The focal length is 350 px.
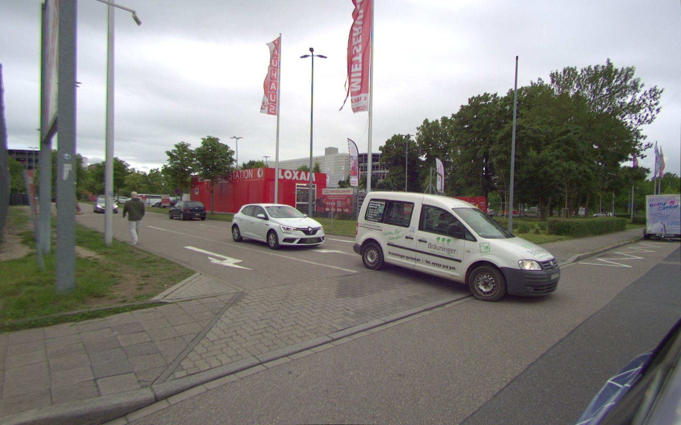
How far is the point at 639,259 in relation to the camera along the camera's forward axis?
11.4m

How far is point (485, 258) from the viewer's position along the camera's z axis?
20.4 feet

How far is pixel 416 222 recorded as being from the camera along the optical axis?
7.37m

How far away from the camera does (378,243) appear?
26.7ft

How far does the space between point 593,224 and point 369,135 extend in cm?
1515

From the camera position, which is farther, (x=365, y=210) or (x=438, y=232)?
(x=365, y=210)

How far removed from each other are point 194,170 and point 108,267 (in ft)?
101

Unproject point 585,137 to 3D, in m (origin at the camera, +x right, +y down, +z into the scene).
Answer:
(27.24, -7.45, 38.52)

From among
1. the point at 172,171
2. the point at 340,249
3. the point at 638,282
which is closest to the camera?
the point at 638,282

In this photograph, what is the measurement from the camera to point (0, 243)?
943 centimetres

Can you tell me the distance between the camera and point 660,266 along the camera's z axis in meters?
9.86

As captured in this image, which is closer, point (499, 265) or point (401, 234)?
point (499, 265)

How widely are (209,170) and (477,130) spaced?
153 feet

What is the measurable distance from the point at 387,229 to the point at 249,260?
384 cm

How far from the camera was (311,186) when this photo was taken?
1061 inches

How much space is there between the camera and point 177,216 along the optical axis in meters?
26.2

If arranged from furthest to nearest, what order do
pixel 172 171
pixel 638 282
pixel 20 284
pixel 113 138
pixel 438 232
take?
pixel 172 171 > pixel 113 138 > pixel 638 282 > pixel 438 232 > pixel 20 284

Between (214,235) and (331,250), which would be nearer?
(331,250)

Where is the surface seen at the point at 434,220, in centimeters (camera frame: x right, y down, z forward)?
(241, 29, 865)

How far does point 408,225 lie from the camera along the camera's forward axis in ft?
24.4

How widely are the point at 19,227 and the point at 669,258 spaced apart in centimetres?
2730

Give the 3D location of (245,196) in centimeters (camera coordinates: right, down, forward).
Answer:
(-718, -90, 2788)

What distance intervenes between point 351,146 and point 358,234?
1657 cm
